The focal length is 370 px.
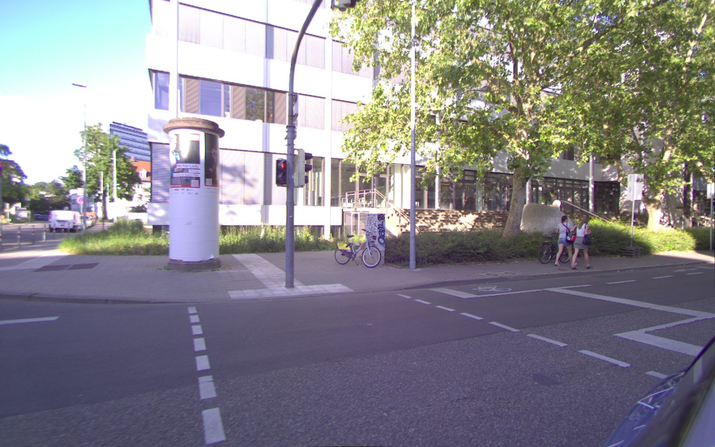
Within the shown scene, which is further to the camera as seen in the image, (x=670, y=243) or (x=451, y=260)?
(x=670, y=243)

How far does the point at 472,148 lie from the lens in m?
14.9

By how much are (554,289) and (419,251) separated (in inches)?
162

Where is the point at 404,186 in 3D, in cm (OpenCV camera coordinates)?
(385, -232, 2751)

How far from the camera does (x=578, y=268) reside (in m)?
11.9

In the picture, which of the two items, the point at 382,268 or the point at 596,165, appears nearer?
the point at 382,268

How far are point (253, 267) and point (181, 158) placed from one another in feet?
11.7

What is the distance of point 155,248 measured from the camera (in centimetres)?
1352

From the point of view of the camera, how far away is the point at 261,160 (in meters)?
22.2

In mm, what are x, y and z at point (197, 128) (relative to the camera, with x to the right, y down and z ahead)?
(-4342, -2436, 10349)

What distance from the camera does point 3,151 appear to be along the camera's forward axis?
220ft

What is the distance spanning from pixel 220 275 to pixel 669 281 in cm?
1201

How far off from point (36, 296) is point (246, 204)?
14.7 metres

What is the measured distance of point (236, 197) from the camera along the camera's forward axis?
21.6 m

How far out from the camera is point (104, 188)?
244 ft

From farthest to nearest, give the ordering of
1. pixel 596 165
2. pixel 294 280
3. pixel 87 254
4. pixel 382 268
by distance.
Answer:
pixel 596 165 > pixel 87 254 > pixel 382 268 > pixel 294 280

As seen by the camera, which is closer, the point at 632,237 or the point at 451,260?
the point at 451,260

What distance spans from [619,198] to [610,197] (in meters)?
1.06

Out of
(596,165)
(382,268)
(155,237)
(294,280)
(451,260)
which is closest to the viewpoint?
(294,280)

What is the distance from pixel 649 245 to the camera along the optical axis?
1660 cm

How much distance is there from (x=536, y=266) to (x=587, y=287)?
3.17 metres

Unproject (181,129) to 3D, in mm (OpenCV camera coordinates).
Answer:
(-4735, -2393, 10226)

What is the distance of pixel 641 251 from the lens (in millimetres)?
15974
